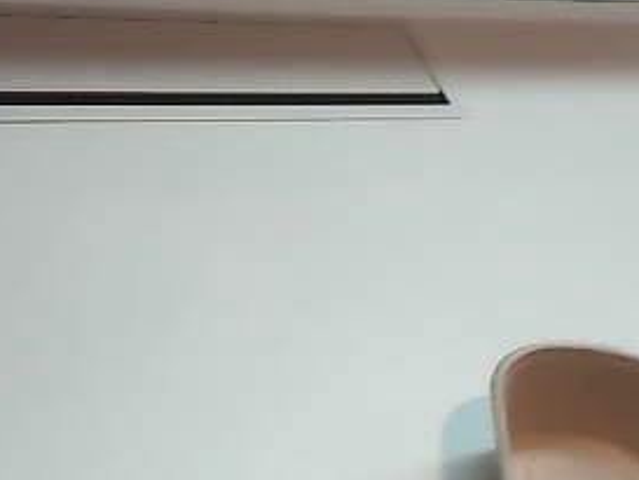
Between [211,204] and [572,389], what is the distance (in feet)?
0.721

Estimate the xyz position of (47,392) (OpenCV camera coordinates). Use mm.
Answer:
(-117, 66, 468)

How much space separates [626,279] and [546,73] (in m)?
0.215

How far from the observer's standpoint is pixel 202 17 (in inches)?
28.56

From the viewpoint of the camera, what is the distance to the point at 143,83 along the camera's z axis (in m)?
0.656

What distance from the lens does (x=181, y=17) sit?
720mm

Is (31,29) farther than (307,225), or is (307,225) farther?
(31,29)

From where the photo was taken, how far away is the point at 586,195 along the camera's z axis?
2.179 ft

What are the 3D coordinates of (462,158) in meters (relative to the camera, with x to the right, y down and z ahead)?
(0.090, -0.051, 0.668)

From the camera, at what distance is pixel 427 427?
493 millimetres

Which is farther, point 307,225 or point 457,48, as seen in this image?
point 457,48

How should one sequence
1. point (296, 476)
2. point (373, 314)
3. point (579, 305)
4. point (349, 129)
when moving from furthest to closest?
point (349, 129) → point (579, 305) → point (373, 314) → point (296, 476)

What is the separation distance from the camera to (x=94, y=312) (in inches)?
20.08

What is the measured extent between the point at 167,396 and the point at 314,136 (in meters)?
0.228

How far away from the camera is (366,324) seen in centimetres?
53.8

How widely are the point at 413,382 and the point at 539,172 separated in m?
0.217

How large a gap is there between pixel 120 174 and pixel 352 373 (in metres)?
0.175

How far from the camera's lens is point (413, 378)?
0.517 metres

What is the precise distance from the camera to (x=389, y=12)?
0.786 meters

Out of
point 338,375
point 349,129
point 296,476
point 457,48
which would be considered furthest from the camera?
point 457,48

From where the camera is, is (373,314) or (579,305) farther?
(579,305)

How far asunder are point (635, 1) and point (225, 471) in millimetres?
610

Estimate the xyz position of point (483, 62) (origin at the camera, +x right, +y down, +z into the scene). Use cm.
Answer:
(11.7, -12.6, 76.3)
